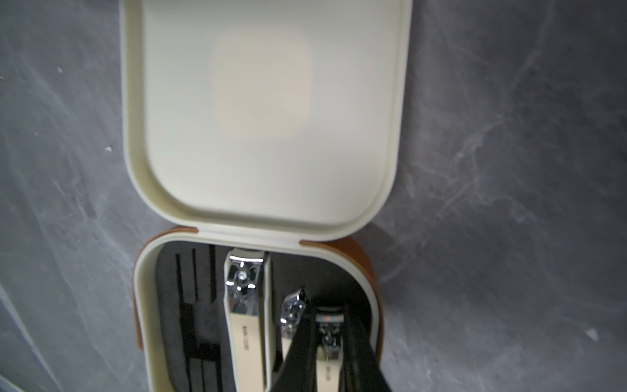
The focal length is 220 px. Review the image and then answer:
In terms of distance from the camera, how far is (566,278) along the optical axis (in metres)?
0.092

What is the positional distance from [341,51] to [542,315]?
5.29 inches

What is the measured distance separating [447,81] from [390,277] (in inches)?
3.08

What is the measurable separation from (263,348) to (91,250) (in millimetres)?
105

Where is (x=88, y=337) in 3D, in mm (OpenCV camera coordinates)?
(-138, 81, 132)

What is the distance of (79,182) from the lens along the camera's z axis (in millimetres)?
110

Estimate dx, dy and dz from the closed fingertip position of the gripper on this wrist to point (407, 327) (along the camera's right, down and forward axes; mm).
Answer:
(41, 9, 9)

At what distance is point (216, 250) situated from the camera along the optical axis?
0.327 feet

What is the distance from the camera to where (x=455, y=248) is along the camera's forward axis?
0.310ft

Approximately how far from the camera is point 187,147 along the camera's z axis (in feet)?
0.314

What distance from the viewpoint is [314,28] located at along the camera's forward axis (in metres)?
0.079

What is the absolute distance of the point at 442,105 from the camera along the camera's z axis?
83 mm

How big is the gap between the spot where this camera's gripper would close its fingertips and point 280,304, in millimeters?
19

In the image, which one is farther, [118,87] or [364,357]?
[118,87]

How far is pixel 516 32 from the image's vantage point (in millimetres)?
76

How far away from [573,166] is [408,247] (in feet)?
0.219

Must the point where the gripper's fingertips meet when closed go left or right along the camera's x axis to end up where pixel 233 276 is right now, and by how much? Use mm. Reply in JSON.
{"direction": "left", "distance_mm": 38}

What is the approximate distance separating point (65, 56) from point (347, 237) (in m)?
0.144

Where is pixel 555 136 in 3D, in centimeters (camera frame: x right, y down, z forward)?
(8.8, -1.9, 8.2)

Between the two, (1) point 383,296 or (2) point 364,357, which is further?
(1) point 383,296

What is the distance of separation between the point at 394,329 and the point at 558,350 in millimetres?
72

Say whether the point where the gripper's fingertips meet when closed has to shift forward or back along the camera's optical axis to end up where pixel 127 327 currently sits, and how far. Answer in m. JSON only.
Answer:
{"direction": "forward", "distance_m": 0.031}

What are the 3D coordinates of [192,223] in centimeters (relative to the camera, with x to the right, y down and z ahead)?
(-5.6, 1.3, 9.7)

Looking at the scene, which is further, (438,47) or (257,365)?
(257,365)

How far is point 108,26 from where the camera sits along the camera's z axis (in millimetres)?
91
